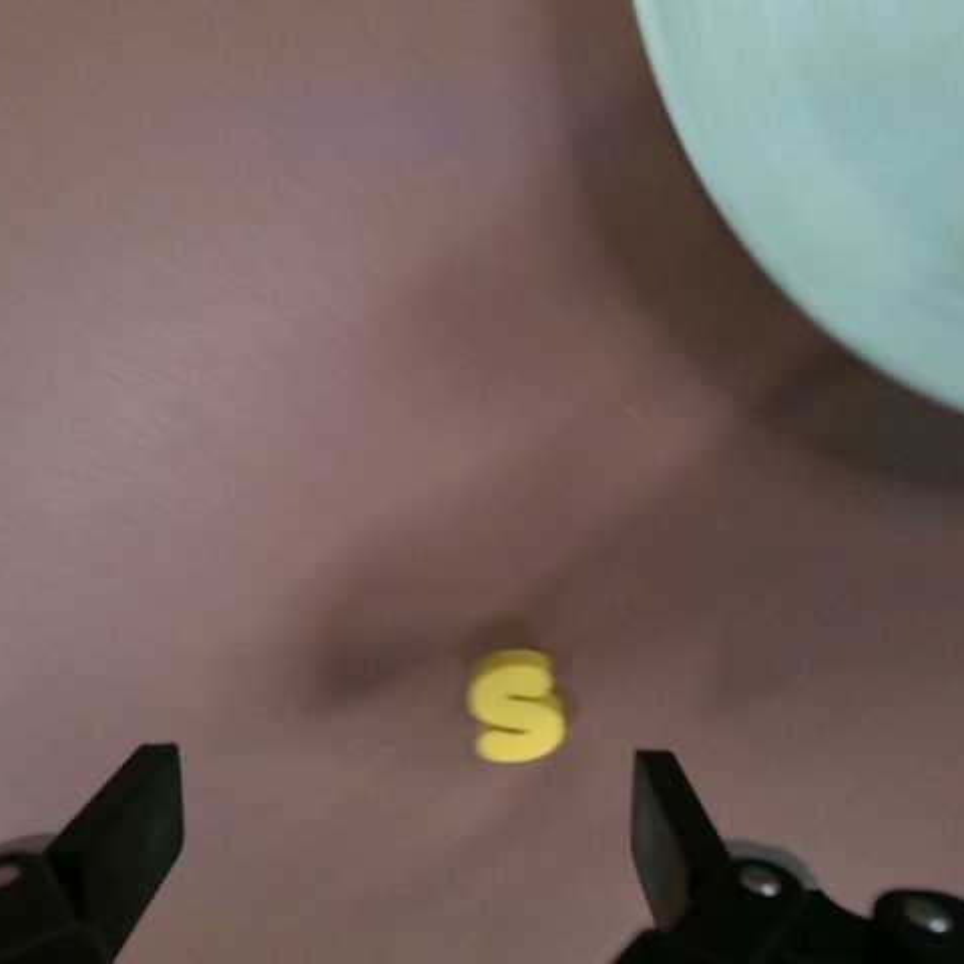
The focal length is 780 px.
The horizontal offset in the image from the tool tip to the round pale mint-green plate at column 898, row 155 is 9 cm right.
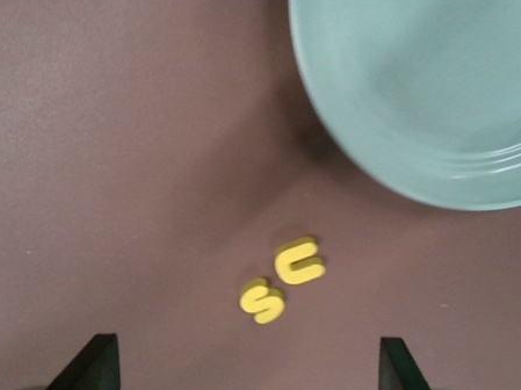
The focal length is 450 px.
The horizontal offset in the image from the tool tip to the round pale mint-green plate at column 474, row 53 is 10 cm right.
